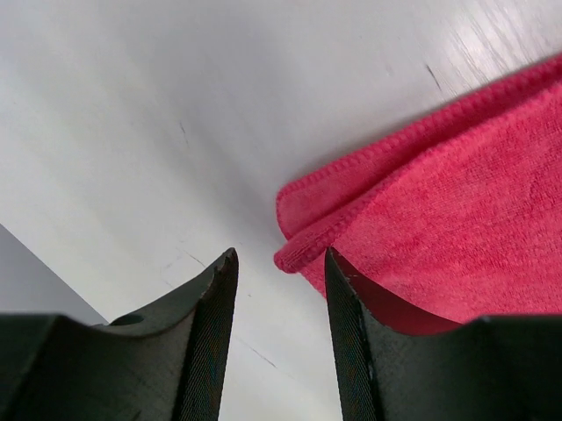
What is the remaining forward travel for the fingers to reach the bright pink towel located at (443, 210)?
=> 0.7 centimeters.
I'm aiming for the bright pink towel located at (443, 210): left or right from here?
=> Right.
